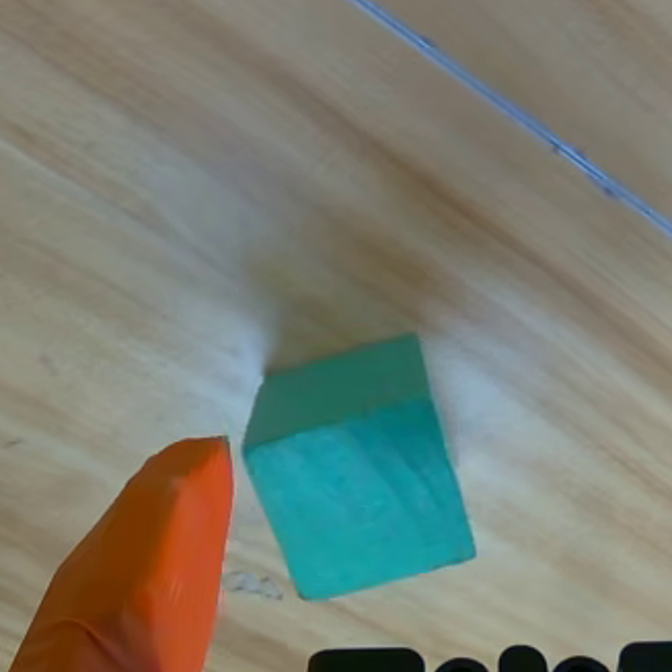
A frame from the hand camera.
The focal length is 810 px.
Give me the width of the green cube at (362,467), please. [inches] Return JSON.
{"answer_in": 1.6}
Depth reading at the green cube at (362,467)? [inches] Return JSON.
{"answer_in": 6.5}
